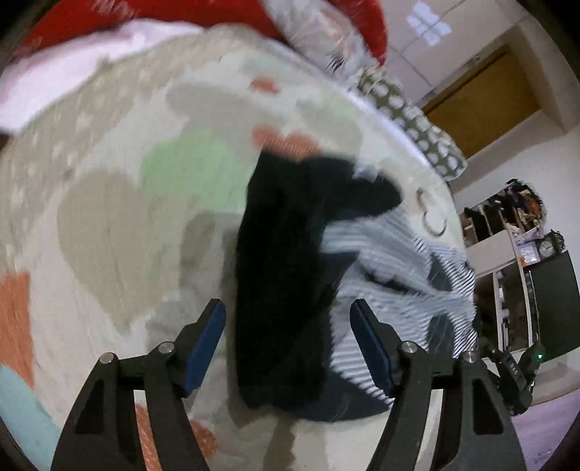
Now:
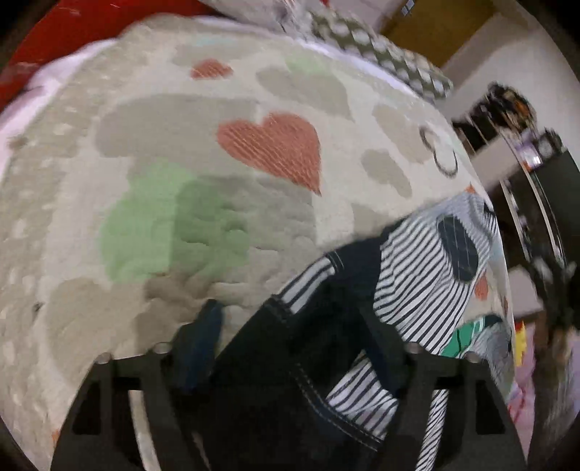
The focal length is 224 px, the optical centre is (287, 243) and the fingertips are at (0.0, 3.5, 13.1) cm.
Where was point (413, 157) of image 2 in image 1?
[402, 208]
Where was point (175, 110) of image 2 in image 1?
[230, 102]
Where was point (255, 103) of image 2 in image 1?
[287, 121]
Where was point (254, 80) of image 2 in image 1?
[293, 105]
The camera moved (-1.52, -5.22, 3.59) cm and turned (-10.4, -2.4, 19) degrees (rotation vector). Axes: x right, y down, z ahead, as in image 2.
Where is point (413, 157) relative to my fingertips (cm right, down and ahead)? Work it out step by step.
Match in image 1: (402, 208)
Lens distortion: too large to triangulate
Depth ~ 25.2 cm
Right of the camera ~ 17.0 cm
Down from the camera ~ -11.7 cm
From the fingertips = (right, down, depth) - fingertips = (17.0, -11.7, 25.2) - (0.0, 3.5, 13.1) = (17.0, -15.2, 12.1) cm
Between the fingers? no
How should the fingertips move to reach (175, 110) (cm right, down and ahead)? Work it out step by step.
Match in image 1: (230, 102)
Lens distortion: large, but it has little effect on this depth
With the camera's turn undone = (230, 102) rotated by (10.4, 2.4, -19) degrees = (178, 71)
Disparity in y = 71 - 110 = -39 px
Pixels from centre = 71 - 243 = -172 px
Depth = (focal length * move down - pixels from centre * move ahead) / disparity = (224 * (-5.22) - (-172) * 3.59) / (-39) = (-1169.28 - (-617.48)) / (-39) = -551.8 / (-39) = 14.1 cm
Right of the camera ~ -9.0 cm
Down from the camera ~ -10.8 cm
From the fingertips = (right, down, depth) - fingertips = (-9.0, -10.8, 14.1) - (0.0, 3.5, 13.1) = (-9.0, -14.3, 1.0) cm
Between the fingers? no
